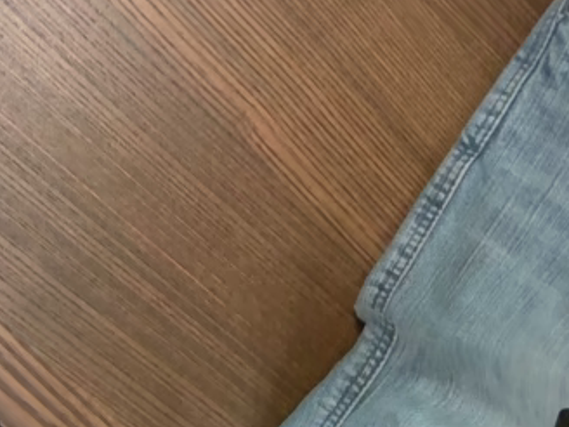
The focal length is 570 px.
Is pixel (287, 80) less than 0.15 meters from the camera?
nope
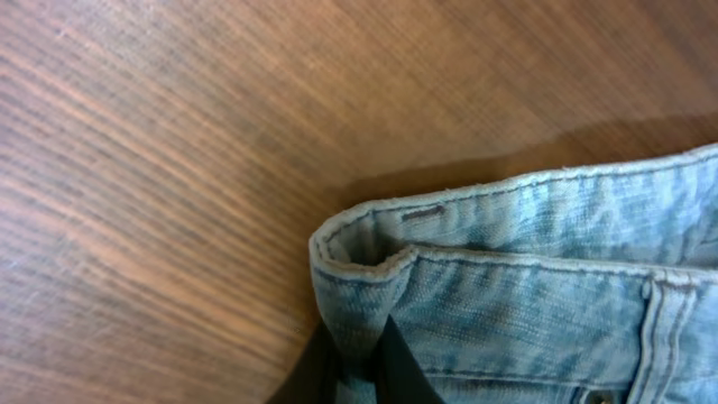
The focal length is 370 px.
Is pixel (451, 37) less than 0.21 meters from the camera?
yep
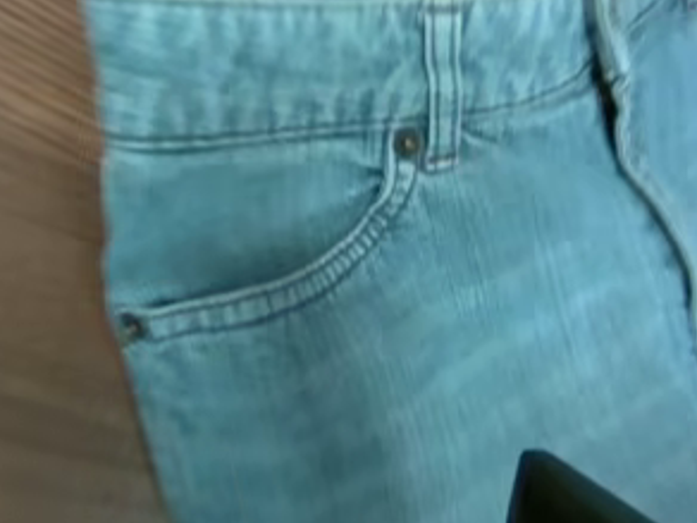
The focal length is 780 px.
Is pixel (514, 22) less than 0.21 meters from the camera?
nope
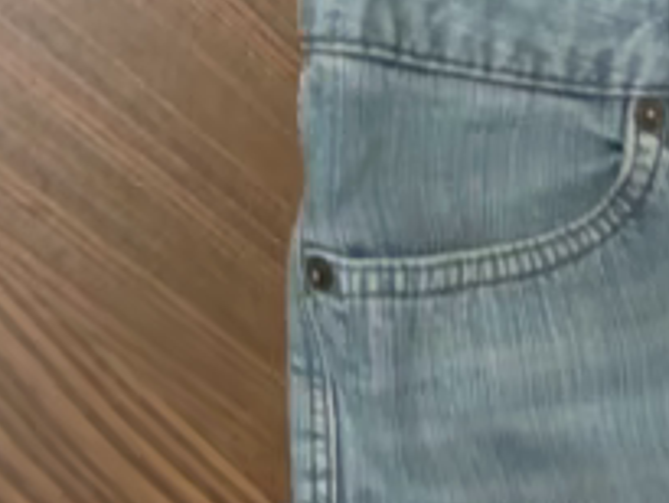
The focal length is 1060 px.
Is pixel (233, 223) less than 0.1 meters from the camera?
nope
